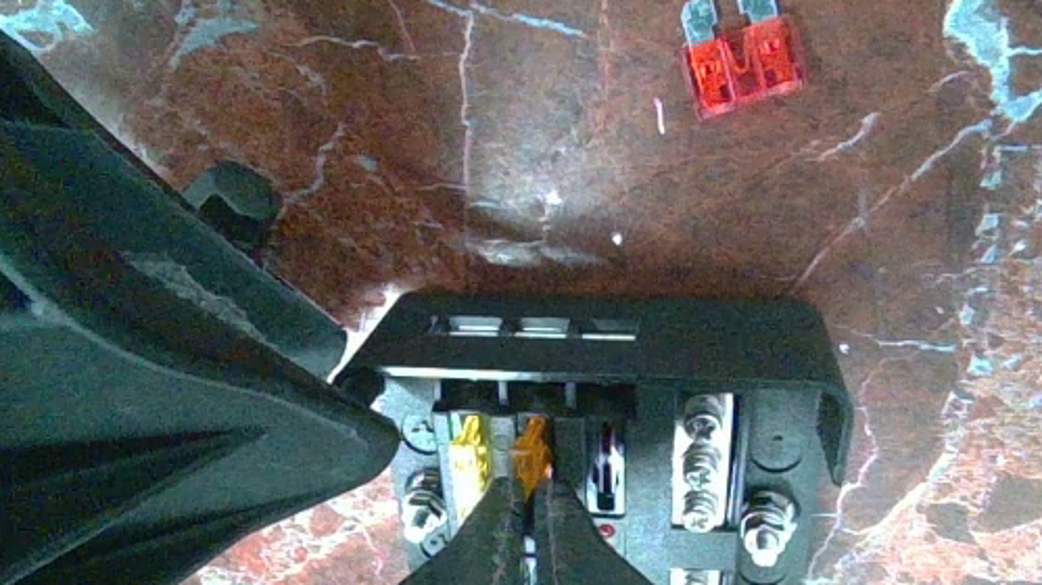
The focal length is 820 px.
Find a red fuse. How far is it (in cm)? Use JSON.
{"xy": [738, 67], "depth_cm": 13.3}
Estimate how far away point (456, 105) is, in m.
0.147
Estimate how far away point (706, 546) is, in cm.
15.6
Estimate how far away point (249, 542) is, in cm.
21.5
